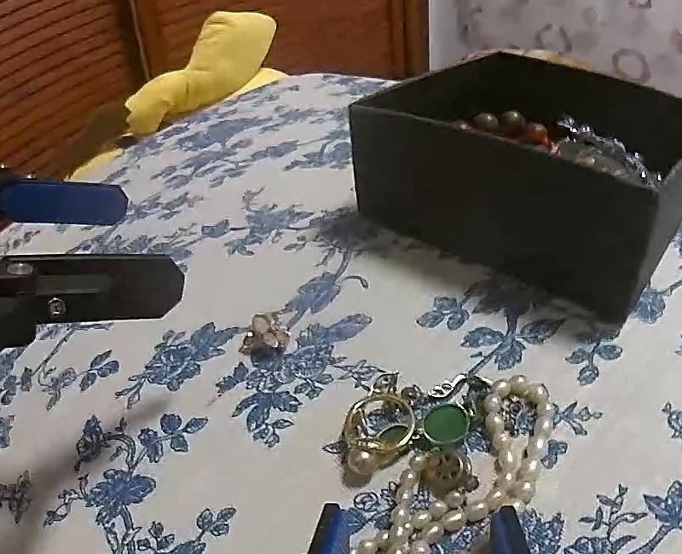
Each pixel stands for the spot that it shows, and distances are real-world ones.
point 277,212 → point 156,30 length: 29.5 inches
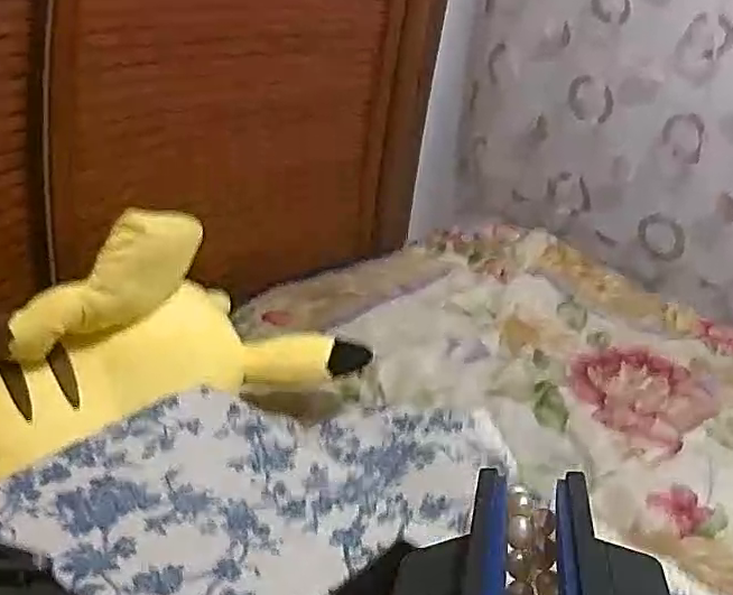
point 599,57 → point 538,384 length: 52.1 inches
